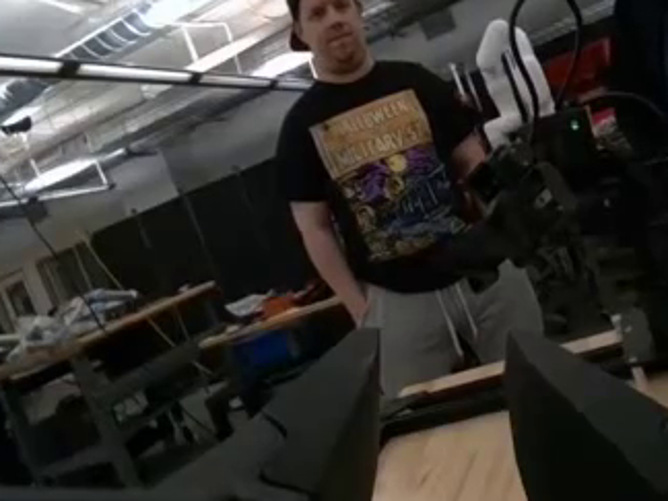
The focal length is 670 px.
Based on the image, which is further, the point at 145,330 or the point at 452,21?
the point at 452,21

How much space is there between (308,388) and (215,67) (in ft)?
16.769

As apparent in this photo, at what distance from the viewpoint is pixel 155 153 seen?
16.872ft

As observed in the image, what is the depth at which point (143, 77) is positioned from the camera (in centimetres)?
441.0

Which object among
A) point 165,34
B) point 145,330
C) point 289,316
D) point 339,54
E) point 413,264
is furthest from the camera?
point 165,34

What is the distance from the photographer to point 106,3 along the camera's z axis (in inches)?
159.01

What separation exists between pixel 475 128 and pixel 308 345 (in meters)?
2.055

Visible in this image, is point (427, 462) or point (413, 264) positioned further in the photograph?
point (413, 264)

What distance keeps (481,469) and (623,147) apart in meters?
0.351

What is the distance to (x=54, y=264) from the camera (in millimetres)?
4727

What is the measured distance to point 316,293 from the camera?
3.271 metres

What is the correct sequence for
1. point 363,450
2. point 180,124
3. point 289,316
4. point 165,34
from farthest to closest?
point 180,124 → point 165,34 → point 289,316 → point 363,450

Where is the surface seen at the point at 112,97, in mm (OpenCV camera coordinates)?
(-1609, -1119, 5016)

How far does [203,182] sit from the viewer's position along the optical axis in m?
5.080

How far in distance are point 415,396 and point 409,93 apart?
2.542 feet

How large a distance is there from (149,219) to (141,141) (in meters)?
0.685

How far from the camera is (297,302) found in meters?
3.288

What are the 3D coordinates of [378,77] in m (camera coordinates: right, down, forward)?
(0.098, -0.377, 1.447)

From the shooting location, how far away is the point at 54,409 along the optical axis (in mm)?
3681

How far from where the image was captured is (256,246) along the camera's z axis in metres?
4.698

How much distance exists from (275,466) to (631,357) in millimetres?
725

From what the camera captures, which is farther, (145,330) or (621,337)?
(145,330)

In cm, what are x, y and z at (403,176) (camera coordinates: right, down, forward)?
(15.4, -16.3, 145.9)
